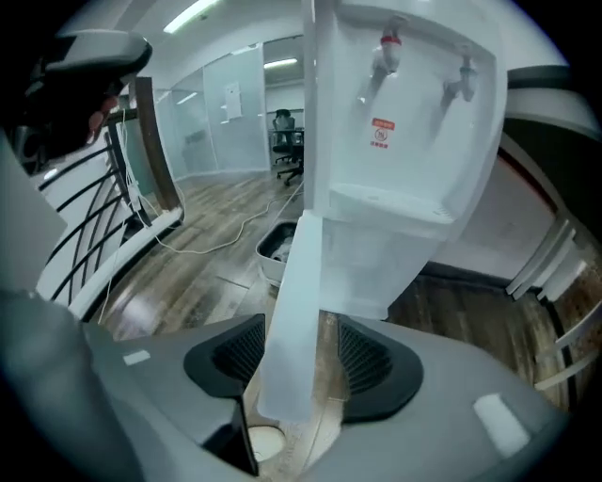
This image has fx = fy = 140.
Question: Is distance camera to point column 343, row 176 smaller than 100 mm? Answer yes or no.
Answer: no

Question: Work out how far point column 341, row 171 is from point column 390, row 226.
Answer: 119 mm

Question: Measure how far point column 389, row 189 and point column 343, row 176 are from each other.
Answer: 82 mm

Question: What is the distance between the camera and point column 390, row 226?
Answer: 205 mm

